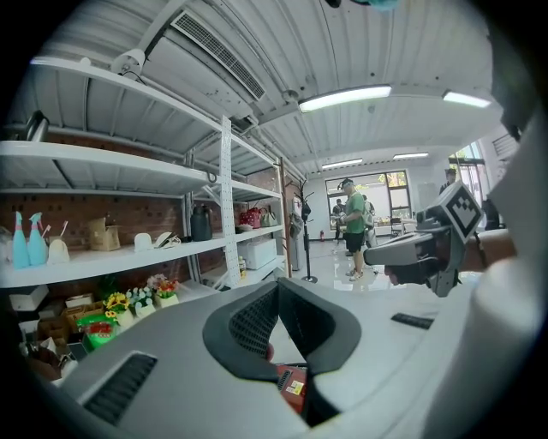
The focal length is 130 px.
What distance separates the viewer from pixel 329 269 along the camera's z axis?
243.5cm

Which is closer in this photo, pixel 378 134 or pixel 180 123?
pixel 180 123

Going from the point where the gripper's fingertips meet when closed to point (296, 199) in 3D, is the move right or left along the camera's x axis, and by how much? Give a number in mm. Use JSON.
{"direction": "right", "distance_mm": 409}

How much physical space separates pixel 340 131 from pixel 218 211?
297.5 centimetres

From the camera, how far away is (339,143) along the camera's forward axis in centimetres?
290.1

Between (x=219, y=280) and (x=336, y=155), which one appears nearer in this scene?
(x=219, y=280)

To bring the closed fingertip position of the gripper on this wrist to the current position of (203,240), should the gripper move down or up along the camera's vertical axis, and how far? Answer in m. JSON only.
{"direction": "down", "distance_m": 0.076}

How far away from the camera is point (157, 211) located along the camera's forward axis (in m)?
0.90

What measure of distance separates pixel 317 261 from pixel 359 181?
3.97 m

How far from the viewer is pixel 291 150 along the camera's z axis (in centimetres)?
319.6

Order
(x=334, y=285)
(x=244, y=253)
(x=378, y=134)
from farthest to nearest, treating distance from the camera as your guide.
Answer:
(x=378, y=134) > (x=334, y=285) > (x=244, y=253)

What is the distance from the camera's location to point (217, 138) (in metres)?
0.99

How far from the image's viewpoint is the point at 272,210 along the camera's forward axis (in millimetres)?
2718

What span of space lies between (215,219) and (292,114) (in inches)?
75.26

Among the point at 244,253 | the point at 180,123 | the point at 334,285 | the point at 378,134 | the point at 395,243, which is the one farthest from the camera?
the point at 378,134

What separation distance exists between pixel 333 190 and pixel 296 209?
3.23m

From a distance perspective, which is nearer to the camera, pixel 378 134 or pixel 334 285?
pixel 334 285

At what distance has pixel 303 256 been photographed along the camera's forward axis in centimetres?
286.2

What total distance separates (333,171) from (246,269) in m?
5.15

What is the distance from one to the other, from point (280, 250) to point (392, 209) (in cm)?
520.2

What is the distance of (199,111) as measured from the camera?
43.19 inches

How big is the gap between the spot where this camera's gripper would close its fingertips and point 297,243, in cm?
247.5

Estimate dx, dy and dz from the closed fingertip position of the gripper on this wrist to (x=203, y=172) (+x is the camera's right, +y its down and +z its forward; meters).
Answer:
(-0.445, -0.334, 0.577)

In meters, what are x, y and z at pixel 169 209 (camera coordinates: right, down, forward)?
(-1.006, -0.093, 1.004)

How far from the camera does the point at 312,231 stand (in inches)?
205.26

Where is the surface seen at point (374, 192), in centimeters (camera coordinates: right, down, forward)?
(406.2, -111.9, 451.6)

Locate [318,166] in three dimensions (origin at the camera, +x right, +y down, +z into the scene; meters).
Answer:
(1.570, -1.945, 4.420)
